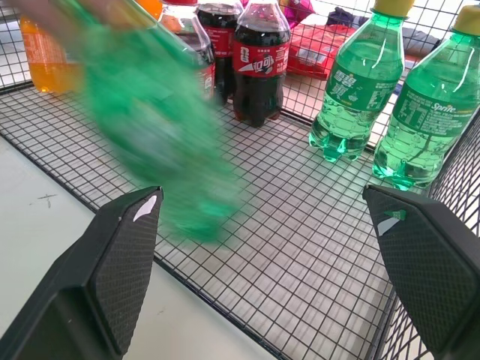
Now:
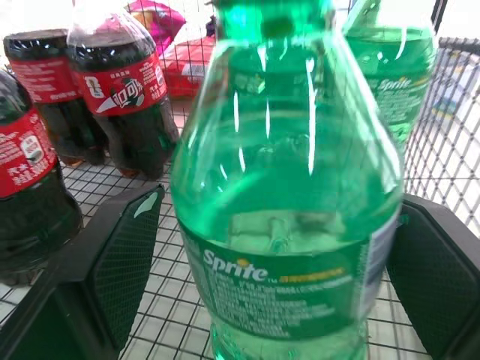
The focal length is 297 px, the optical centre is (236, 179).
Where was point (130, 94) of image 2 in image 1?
[264, 64]
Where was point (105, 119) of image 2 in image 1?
[241, 76]
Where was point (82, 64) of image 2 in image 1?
[241, 37]
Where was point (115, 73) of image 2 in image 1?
[260, 49]
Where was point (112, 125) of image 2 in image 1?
[244, 82]
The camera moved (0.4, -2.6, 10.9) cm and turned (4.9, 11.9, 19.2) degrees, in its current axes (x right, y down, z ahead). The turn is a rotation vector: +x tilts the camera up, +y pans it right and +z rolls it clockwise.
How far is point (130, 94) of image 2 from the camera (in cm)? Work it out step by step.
Same point in image 1: (264, 64)
Lens distortion: small
Without the rotation = (264, 64) rotated by (-4.9, -11.9, -19.2) degrees = (168, 98)
Parallax in x = 168 - 130 = 38 px
Pixels from centre = 168 - 236 = -68 px
Depth = (focal length * move right - pixels from centre * move ahead) / parallax = (297 * 0.4 - (-68) * 10.9) / 38 = (118.8 - (-741.2)) / 38 = 860 / 38 = 22.6 cm
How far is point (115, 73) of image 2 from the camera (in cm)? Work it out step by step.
Same point in image 1: (260, 49)
Lens distortion: small
Without the rotation = (260, 49) rotated by (-4.9, -11.9, -19.2) degrees = (160, 85)
Parallax in x = 160 - 115 = 45 px
Pixels from centre = 160 - 236 = -76 px
Depth = (focal length * move right - pixels from centre * move ahead) / parallax = (297 * 0.4 - (-76) * 10.9) / 45 = (118.8 - (-828.4)) / 45 = 947.2 / 45 = 21.0 cm
